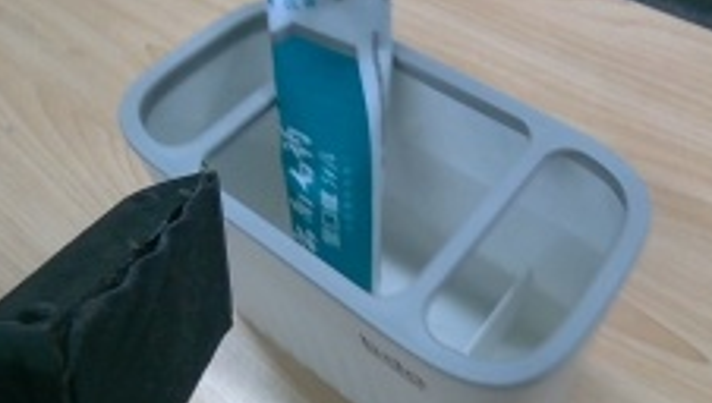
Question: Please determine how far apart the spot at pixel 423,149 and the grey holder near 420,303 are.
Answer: Around 8.2 cm.

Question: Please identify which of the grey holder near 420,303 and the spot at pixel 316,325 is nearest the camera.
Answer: The grey holder near 420,303.

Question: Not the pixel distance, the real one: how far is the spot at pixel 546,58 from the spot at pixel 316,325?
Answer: Around 22.4 cm.

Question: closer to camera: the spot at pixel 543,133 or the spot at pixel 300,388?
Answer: The spot at pixel 543,133.

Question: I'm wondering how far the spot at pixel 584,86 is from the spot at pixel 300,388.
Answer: Around 20.4 cm.

